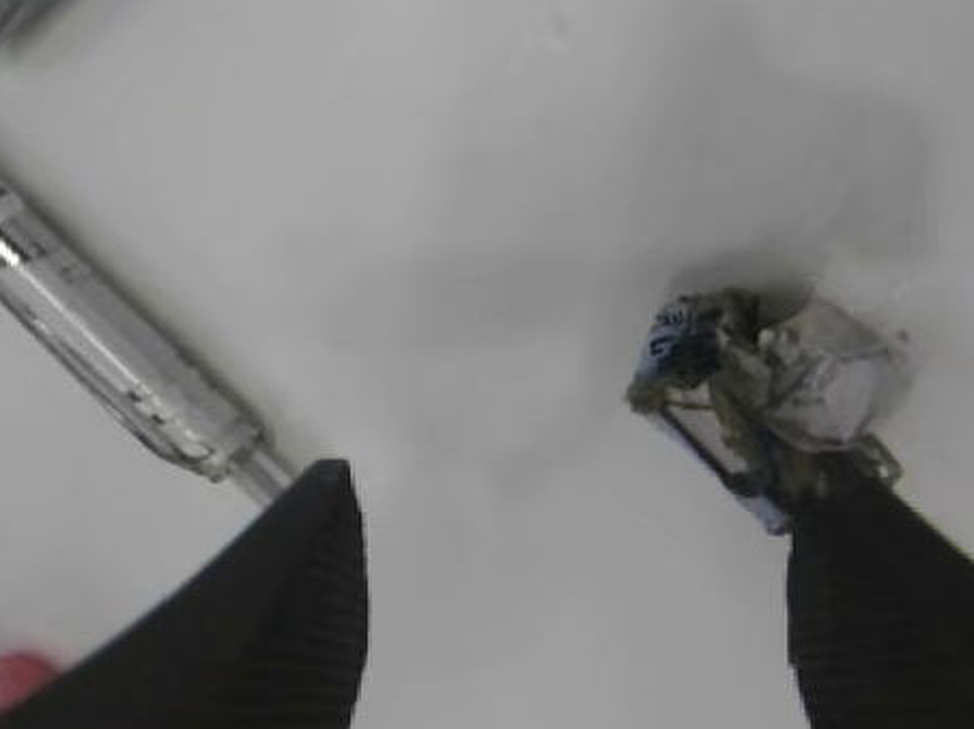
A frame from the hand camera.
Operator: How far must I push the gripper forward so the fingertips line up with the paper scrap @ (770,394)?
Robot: 0.9 in
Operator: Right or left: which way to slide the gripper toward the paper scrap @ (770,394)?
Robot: right
